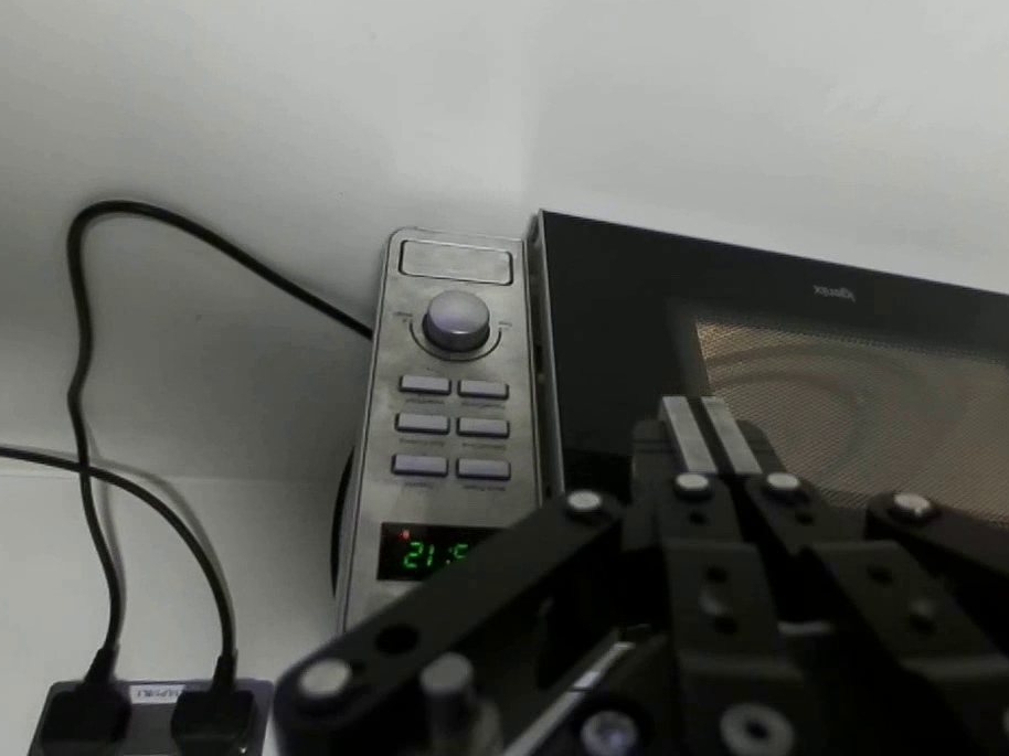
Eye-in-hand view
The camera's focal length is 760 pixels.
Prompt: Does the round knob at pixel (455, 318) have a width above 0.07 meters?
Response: no

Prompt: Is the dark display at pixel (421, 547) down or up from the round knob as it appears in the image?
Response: down

